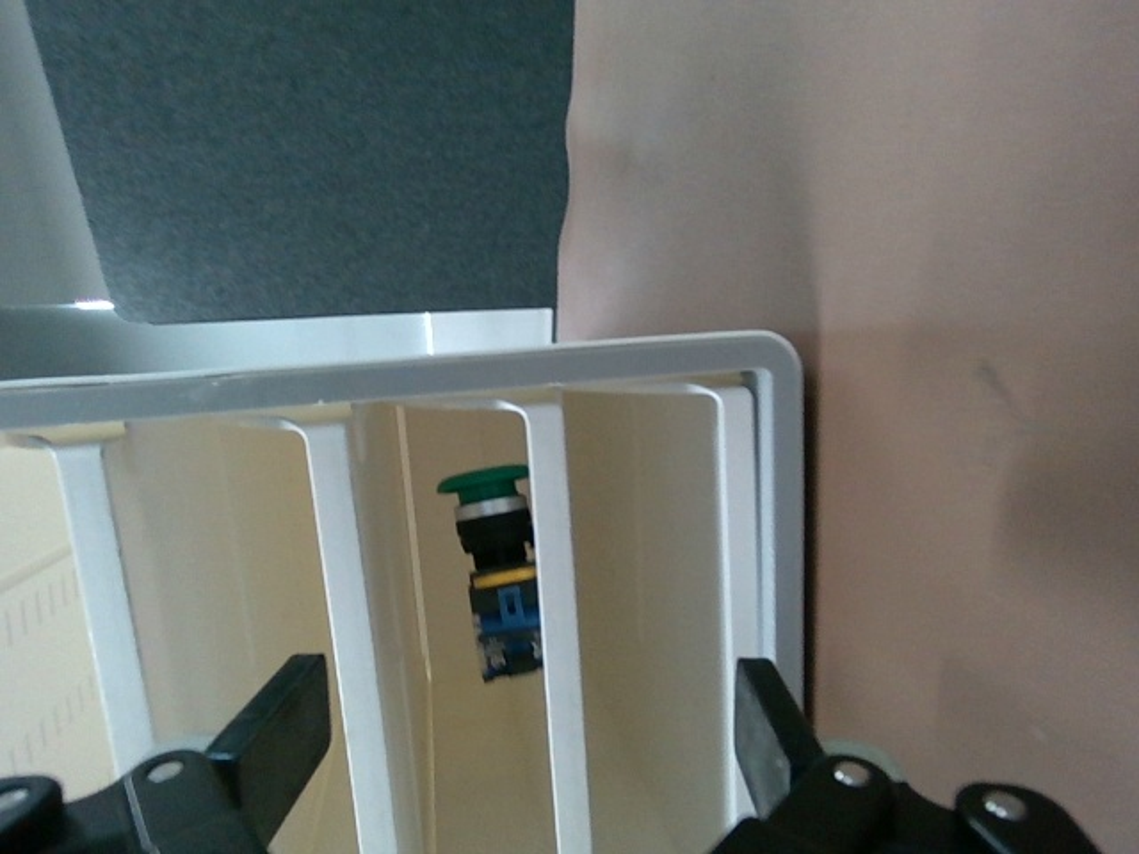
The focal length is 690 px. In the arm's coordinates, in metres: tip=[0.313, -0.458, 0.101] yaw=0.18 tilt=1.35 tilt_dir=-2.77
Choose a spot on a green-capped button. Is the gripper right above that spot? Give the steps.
Green-capped button: at (493, 573)
Where the gripper would land: (927, 632)
Offset right in the image ≈ -0.092 m
Offset up in the image ≈ -0.013 m, after correcting for the viewing angle (in raw pixels, the point is above the landing spot)
Image right, in the arm's axes = (cos(yaw), sin(yaw)) = (cos(0.18), sin(0.18)) = (0.984, 0.179)
Image up, in the arm's axes = (-sin(yaw), cos(yaw)) = (-0.179, 0.984)
Move = offset right * image right + offset up * image up = -0.092 * (0.984, 0.179) + (-0.013) * (-0.179, 0.984) = (-0.088, -0.029) m
New position = tip + move = (0.313, -0.458) + (-0.088, -0.029) = (0.225, -0.487) m
Length of the move = sqrt((-0.088)^2 + (-0.029)^2) = 0.093 m
Lined up (within 0.02 m)? 0.093 >= 0.02, so no
